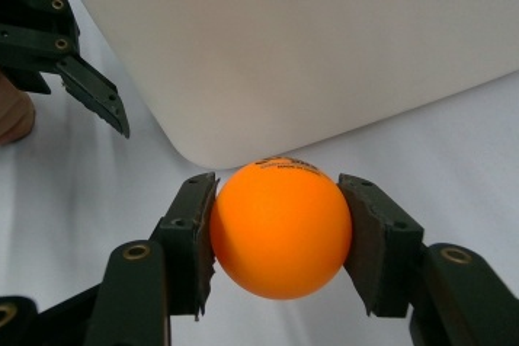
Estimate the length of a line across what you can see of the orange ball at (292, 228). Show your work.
True size ≈ 3.3 cm
Opposite edges: (211, 228), (352, 228)
Size in the image = 352 - 211 = 141 px
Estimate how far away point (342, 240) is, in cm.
7.2
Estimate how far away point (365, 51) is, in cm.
13.2
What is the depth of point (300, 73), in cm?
13.2
